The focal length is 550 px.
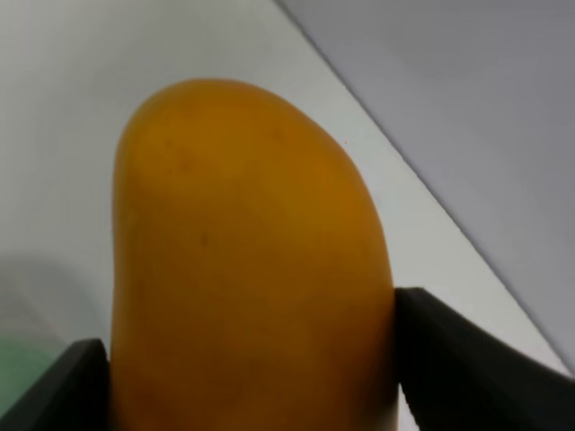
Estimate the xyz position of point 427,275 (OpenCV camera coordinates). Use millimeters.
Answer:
(86, 37, 342)

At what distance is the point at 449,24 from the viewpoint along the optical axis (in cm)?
29.7

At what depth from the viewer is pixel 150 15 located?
318 mm

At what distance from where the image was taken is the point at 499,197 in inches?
13.79

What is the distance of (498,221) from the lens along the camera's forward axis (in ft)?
1.181

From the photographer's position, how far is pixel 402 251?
342 mm

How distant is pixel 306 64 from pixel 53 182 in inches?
6.53

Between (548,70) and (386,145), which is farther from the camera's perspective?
(386,145)

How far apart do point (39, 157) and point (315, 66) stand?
0.171m

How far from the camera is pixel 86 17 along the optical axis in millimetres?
308

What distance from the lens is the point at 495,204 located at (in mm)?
356

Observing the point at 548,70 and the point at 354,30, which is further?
the point at 354,30

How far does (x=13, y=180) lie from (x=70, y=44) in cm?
8.1

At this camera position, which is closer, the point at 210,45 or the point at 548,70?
the point at 548,70

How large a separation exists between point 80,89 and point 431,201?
0.221 m

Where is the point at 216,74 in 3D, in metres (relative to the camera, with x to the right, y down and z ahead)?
(-0.044, -0.084, 0.326)

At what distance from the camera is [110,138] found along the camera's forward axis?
0.302 metres

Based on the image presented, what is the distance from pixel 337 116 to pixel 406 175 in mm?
59

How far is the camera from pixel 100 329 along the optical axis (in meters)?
0.288

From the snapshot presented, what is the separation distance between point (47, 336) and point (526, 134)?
274mm

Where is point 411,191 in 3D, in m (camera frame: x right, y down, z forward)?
(0.078, -0.016, 0.352)
